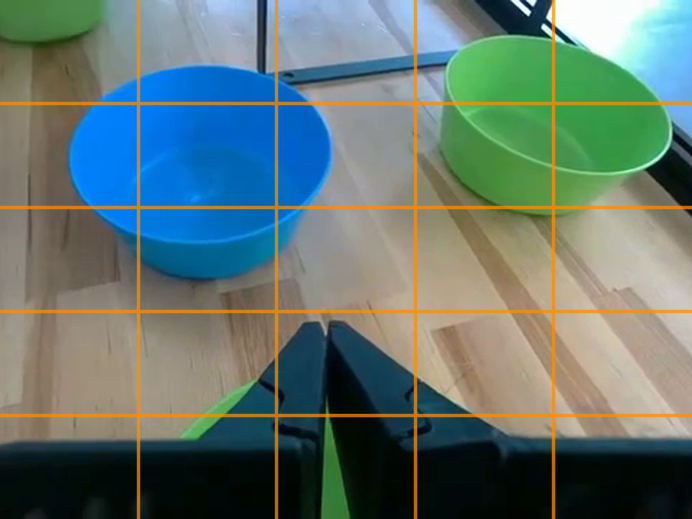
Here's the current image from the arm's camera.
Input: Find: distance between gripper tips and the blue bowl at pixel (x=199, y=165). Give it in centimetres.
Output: around 18.5 centimeters
